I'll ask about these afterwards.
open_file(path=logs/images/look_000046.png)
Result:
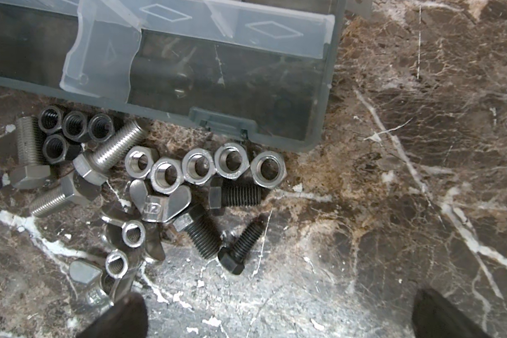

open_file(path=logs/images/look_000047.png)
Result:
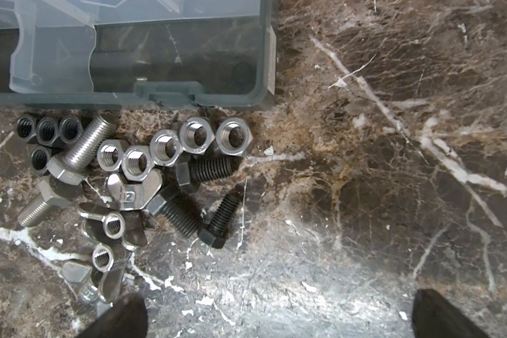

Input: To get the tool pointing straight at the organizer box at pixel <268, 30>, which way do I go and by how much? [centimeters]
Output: Left by 0.5 centimeters, up by 7.3 centimeters.
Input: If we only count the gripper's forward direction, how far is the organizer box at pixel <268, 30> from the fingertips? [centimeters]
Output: 9.2 centimeters.
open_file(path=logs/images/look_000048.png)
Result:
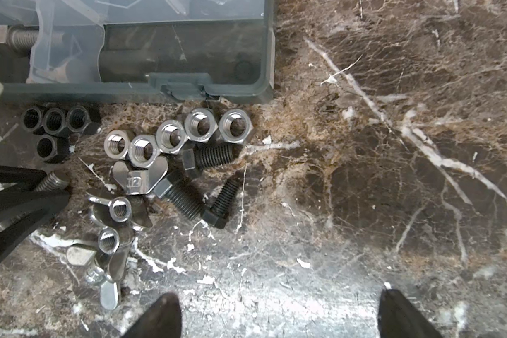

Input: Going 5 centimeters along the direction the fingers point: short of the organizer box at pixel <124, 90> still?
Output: Yes.
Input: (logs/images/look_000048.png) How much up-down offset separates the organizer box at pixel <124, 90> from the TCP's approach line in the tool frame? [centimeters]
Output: Up by 3.8 centimeters.
